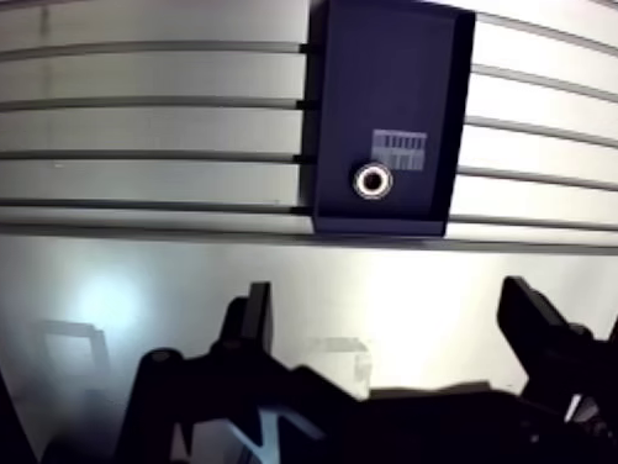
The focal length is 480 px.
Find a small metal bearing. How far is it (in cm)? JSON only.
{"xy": [371, 178], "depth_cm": 42.6}
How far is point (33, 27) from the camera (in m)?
0.35
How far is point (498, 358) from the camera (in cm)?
52.7
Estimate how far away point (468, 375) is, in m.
0.54
